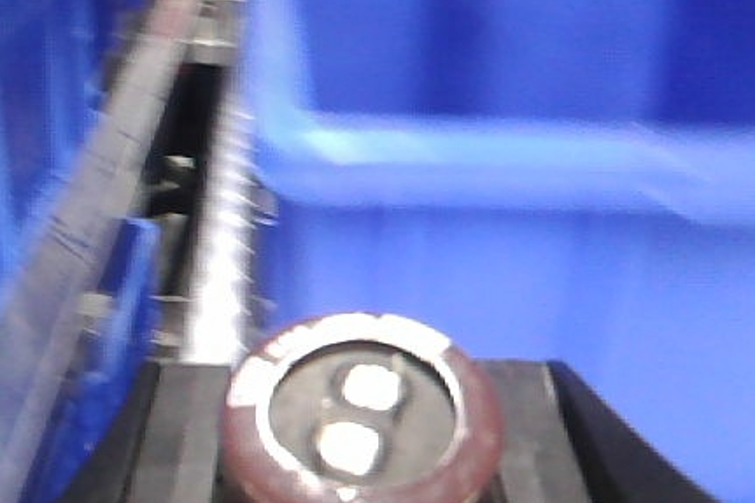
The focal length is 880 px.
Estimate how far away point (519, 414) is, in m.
0.098
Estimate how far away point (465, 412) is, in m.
0.089
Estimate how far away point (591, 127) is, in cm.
70.8
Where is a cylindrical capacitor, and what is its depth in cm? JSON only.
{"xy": [363, 426], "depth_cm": 9.0}
